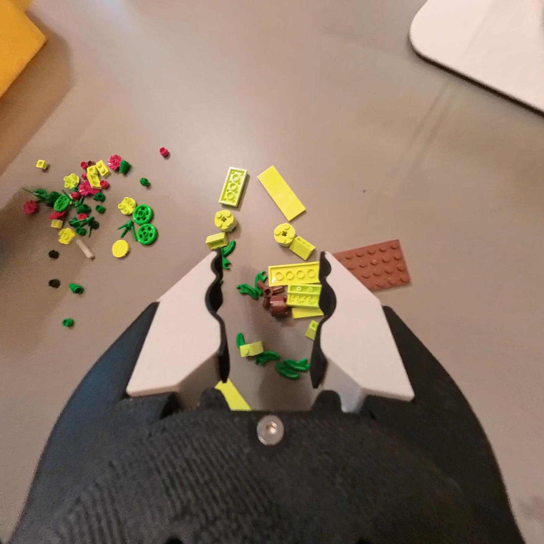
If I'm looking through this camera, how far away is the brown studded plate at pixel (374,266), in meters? 0.164 m from the camera.
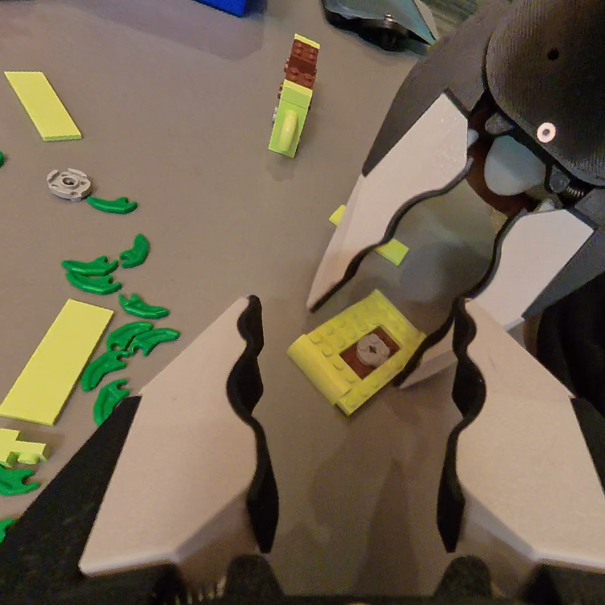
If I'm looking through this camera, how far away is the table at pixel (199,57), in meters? 0.312 m from the camera.
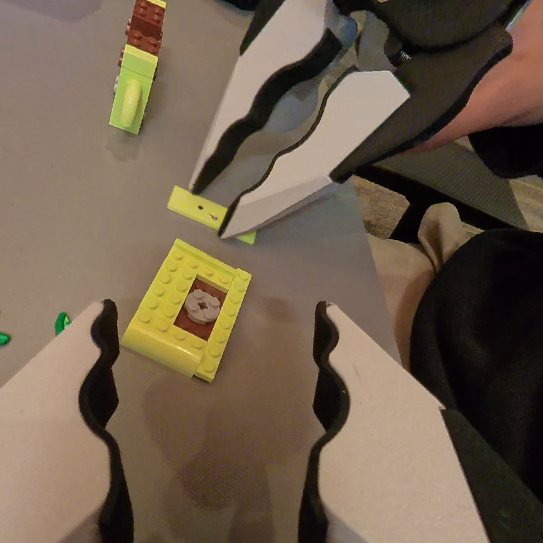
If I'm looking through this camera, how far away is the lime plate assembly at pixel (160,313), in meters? 0.187 m from the camera.
